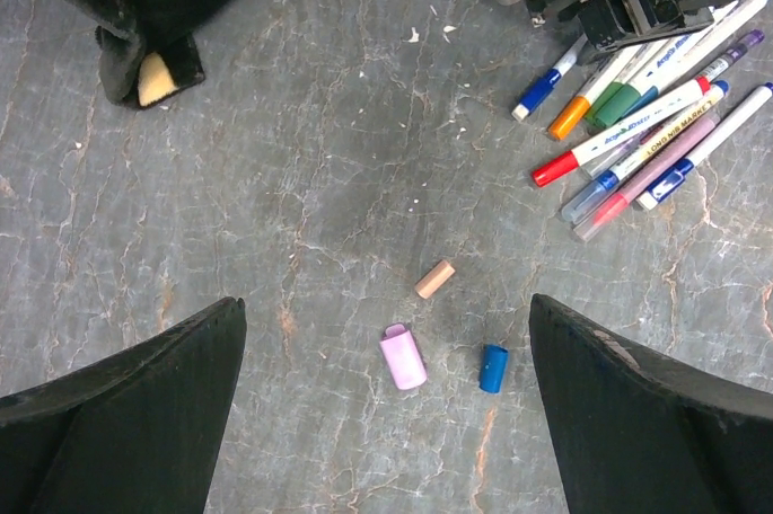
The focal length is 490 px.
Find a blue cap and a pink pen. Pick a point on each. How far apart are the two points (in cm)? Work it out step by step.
Blue cap: at (494, 353), depth ~ 34.3 cm
Pink pen: at (684, 142), depth ~ 32.3 cm
Difference across the image ~ 19.0 cm
Depth difference = 34.3 - 32.3 = 2.0 cm
Distance = sqrt(difference across the image**2 + depth difference**2) = sqrt(19.0**2 + 2.0**2) = 19.1 cm
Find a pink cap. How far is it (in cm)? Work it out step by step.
Position in the image: (402, 355)
Edge pixels: (390, 325), (415, 387)
Size in the image = sqrt((415 - 390)**2 + (387 - 325)**2) = 67 px
Physical size ~ 4.8 cm
Distance = focal length * physical size / size in the image = 490 * 4.8 / 67 = 35.1 cm
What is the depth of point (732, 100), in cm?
32.7
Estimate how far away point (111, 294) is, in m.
0.389
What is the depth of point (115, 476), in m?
0.079
